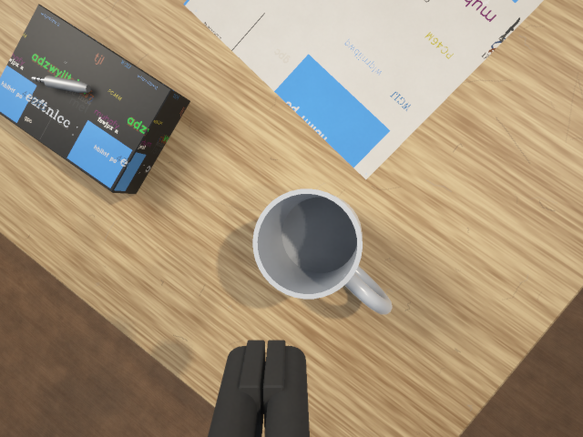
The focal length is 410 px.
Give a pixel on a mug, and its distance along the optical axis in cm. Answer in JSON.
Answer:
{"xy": [314, 248], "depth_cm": 32.3}

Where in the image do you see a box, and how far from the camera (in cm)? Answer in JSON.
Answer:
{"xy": [95, 120], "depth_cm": 31.7}

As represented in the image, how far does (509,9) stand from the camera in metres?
0.30

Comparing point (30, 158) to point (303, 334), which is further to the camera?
point (30, 158)

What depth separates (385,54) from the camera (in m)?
0.31

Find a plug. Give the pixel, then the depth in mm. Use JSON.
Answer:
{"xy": [64, 84], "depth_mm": 311}

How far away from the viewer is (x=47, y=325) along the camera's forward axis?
4.682 feet

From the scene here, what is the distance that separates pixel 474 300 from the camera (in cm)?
30.8

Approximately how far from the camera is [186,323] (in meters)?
0.35

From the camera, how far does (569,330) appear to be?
1150mm

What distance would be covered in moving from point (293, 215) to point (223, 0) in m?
0.18

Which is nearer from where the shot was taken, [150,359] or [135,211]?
[135,211]

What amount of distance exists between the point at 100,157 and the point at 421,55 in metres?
0.26

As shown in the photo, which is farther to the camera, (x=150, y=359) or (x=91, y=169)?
(x=150, y=359)

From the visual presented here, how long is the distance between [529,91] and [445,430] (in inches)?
10.28

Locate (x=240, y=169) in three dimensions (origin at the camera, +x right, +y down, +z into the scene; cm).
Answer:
(-4.1, -4.0, 33.6)

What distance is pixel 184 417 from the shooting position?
4.433 feet

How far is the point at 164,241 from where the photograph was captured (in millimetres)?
349

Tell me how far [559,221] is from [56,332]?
5.121 feet

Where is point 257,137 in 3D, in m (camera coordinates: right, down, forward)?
(-0.028, -0.066, 0.333)
